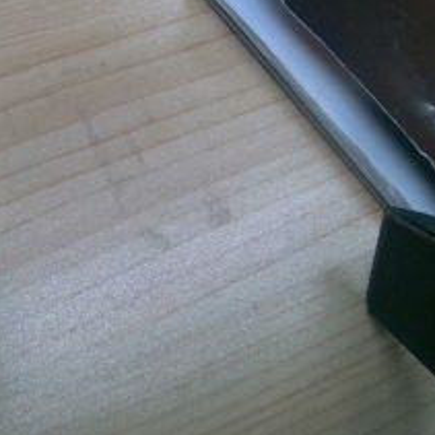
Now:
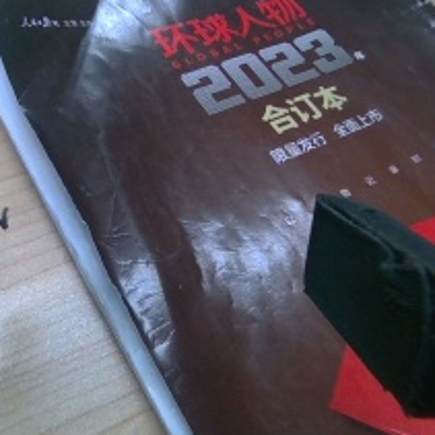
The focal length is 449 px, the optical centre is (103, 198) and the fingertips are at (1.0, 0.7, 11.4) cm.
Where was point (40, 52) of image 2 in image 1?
out of view
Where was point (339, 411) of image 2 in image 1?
out of view
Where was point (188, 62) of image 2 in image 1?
out of view
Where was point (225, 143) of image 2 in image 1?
out of view
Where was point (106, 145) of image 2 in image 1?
[406, 56]
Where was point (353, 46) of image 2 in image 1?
out of view
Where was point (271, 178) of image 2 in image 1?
out of view
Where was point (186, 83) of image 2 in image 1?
out of view
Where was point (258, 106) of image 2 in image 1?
out of view
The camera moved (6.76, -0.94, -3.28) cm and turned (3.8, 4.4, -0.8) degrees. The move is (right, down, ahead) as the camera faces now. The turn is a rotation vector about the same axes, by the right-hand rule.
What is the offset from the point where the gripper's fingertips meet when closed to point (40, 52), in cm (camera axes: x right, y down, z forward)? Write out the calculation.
In image 1: out of view, so can't triangulate
Depth ≈ 17.3 cm
Right of the camera = (x − centre x) × depth ÷ focal length = (40 − 103) × 17.3 ÷ 449 = -2.4 cm
Down from the camera = (y − centre y) × depth ÷ focal length = (52 − 198) × 17.3 ÷ 449 = -5.6 cm
Offset = (right, down, depth) − fingertips = (-2.4, -5.6, 17.3) − (1.0, 0.7, 11.4) = (-3.4, -6.3, 5.9) cm
Would the fingertips close on that exact spot? no
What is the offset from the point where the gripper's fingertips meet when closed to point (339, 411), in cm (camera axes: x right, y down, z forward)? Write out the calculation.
In image 1: out of view, so can't triangulate
Depth ≈ 11.9 cm
Right of the camera = (x − centre x) × depth ÷ focal length = (339 − 103) × 11.9 ÷ 449 = 6.3 cm
Down from the camera = (y − centre y) × depth ÷ focal length = (411 − 198) × 11.9 ÷ 449 = 5.6 cm
Offset = (right, down, depth) − fingertips = (6.3, 5.6, 11.9) − (1.0, 0.7, 11.4) = (5.3, 4.9, 0.5) cm
Would the fingertips close on that exact spot? no
